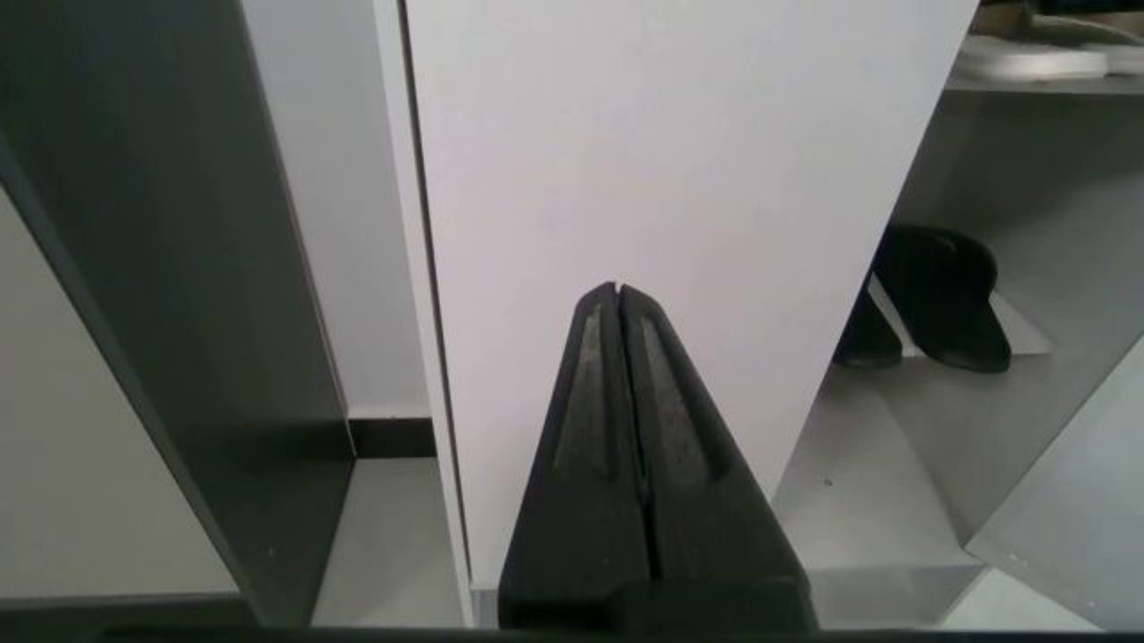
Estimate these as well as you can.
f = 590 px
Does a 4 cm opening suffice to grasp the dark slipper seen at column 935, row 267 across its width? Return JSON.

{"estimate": false}

